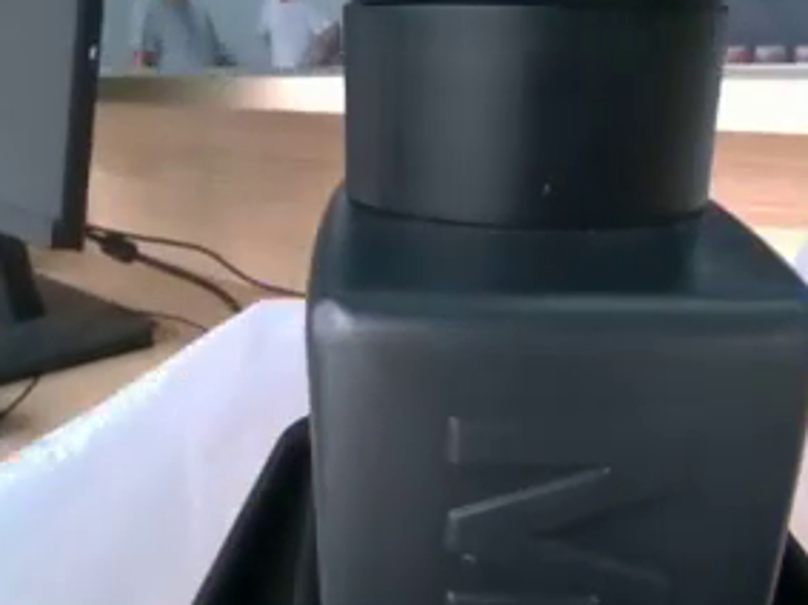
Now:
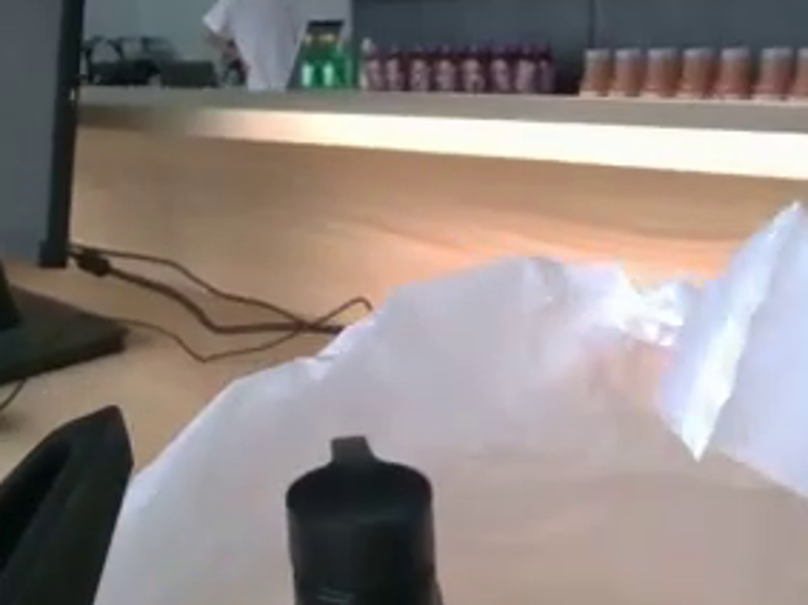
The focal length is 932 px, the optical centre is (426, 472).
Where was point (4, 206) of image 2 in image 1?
[17, 179]
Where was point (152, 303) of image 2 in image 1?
[184, 294]
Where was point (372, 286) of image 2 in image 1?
hidden
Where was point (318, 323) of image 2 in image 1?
hidden
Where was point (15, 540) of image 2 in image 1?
on the gripper
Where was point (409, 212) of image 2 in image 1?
hidden
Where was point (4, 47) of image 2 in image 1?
[19, 3]
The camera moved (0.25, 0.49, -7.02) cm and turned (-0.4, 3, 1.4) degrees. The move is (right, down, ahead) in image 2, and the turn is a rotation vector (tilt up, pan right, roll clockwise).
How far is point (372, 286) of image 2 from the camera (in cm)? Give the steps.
Same point in image 1: hidden, so can't triangulate
Depth by eye ≈ 64.4 cm
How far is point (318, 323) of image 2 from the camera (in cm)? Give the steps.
Same point in image 1: hidden, so can't triangulate
Depth by eye ≈ 70.1 cm
